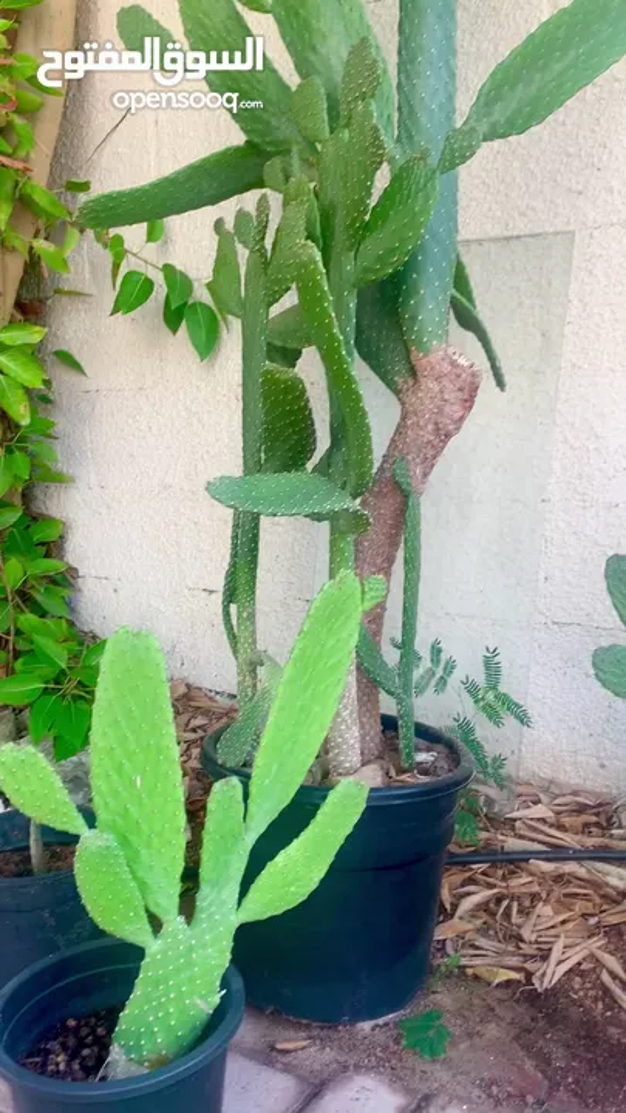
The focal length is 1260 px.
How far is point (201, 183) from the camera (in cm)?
175.5
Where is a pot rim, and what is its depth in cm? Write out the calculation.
Location: (374, 795)
Edges: (201, 761), (473, 773)
Size in pixels = sqrt((473 - 201)^2 + (773 - 761)^2) = 272 px
Actual size: about 35.8 cm
Depth = focal length * actual size / size in pixels = 1260 * 35.8 / 272 = 165.8 cm
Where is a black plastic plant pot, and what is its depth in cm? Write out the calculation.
Location: (354, 901)
Edges: (295, 1016), (441, 735)
Size in pixels = sqrt((441 - 295)^2 + (1016 - 735)^2) = 317 px
Actual size: about 42.5 cm
Depth = focal length * actual size / size in pixels = 1260 * 42.5 / 317 = 168.9 cm
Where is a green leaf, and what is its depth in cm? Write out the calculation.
Location: (138, 769)
Edges: (122, 629), (163, 920)
Size in pixels = sqrt((163 - 122)^2 + (920 - 629)^2) = 294 px
Actual size: about 30.5 cm
Depth = focal length * actual size / size in pixels = 1260 * 30.5 / 294 = 130.7 cm
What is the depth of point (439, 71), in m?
1.691
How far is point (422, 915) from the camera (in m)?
1.740
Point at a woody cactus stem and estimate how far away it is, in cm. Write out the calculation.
Location: (252, 455)
Edges: (243, 710), (261, 204)
Size in pixels = sqrt((261 - 243)^2 + (710 - 204)^2) = 506 px
Actual size: about 67.9 cm
Depth = focal length * actual size / size in pixels = 1260 * 67.9 / 506 = 169.1 cm
